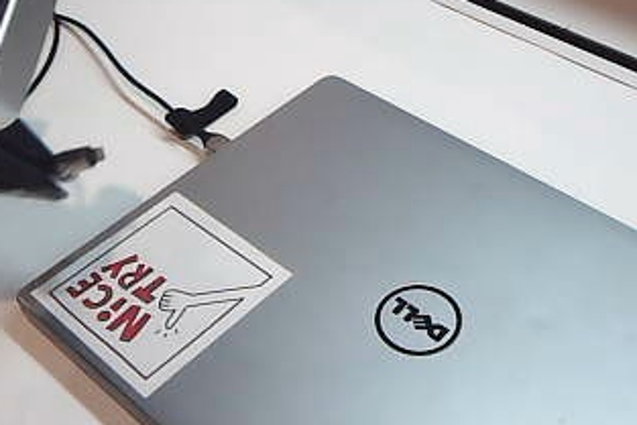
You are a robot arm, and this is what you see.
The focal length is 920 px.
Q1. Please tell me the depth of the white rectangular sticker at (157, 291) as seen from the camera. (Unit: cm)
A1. 44.8cm

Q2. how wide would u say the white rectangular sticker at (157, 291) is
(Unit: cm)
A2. 9.0cm

